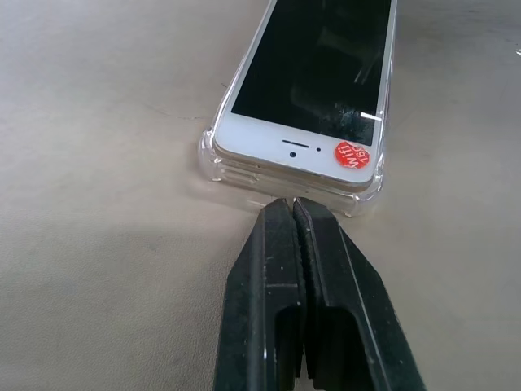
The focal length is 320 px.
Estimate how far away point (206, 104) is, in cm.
12.6
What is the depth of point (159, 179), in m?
0.11
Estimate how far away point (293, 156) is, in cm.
10.5
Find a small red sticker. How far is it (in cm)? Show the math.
Position in the image: (352, 152)
Edge pixels: (334, 150), (368, 163)
Span in the image = √((368 − 334)² + (163 − 150)²) = 36 px
True span ≈ 1.2 cm
Depth = focal length × true span / span in the image = 320 × 1.2 / 36 = 10.7 cm
